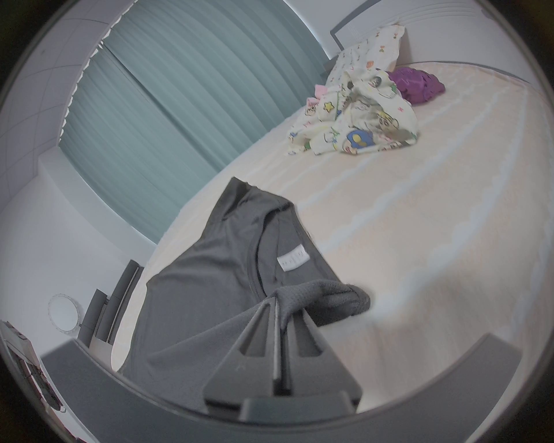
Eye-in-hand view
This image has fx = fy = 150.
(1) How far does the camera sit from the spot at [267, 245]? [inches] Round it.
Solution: 8in.
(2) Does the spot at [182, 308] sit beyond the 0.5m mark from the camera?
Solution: No.
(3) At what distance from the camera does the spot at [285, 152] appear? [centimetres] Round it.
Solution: 42cm.
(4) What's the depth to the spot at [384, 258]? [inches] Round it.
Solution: 4in.
